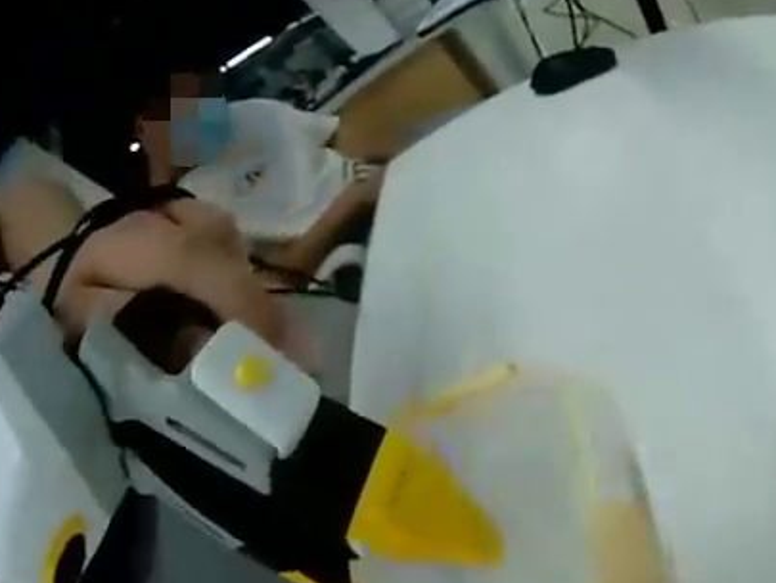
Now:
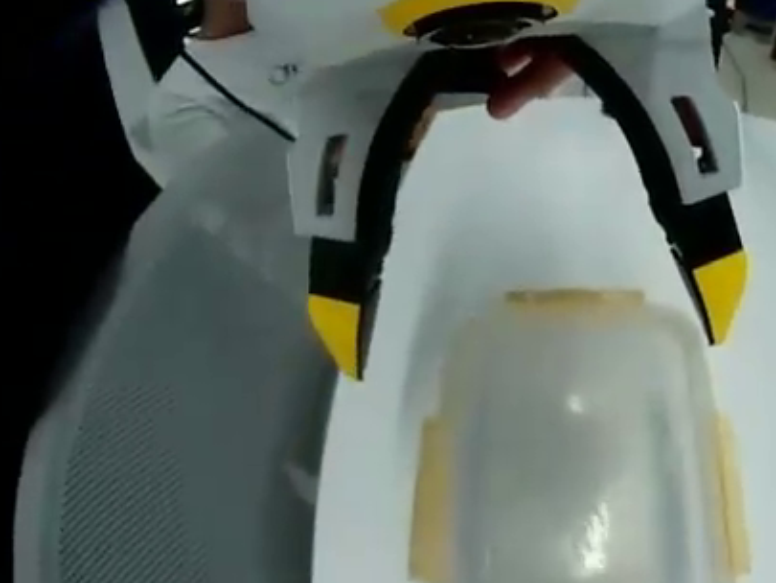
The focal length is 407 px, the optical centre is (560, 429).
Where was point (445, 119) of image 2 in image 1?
[402, 159]
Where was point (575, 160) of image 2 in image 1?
[529, 157]
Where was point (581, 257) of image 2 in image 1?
[543, 278]
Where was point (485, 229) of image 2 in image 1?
[452, 277]
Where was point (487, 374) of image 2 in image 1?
[470, 445]
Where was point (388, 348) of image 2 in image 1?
hidden
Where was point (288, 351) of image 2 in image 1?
hidden
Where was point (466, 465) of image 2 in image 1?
hidden
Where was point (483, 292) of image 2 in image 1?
[457, 352]
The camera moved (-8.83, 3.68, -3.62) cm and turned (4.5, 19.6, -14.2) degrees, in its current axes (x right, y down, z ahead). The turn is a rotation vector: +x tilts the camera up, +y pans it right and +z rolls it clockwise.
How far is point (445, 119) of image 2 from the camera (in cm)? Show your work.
Same point in image 1: (402, 159)
Lens distortion: too large to triangulate
Depth by eye ≈ 39.9 cm
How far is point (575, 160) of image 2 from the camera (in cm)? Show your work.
Same point in image 1: (529, 157)
Lens distortion: too large to triangulate
Depth by eye ≈ 33.9 cm
